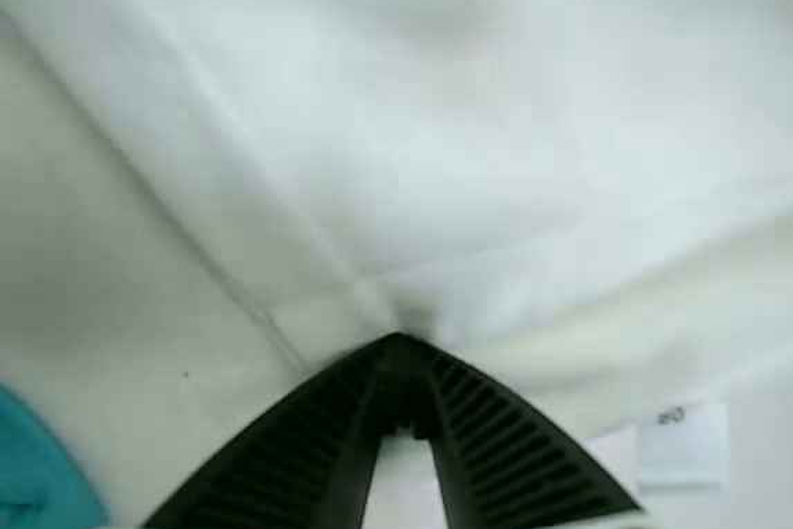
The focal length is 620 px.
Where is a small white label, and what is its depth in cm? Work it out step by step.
Location: (684, 443)
Opposite edges: (638, 449), (726, 445)
Span in the image = sqrt((726 - 638)**2 + (449 - 445)**2) = 88 px
Real span ~ 1.8 cm
Depth = focal length * real span / span in the image = 620 * 1.8 / 88 = 12.7 cm
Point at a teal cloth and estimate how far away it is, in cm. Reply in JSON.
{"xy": [50, 506], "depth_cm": 12.7}
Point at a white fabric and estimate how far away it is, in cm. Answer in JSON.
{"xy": [579, 157], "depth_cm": 13.2}
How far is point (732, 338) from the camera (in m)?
0.142
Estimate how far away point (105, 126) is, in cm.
11.5
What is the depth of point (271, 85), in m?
0.121
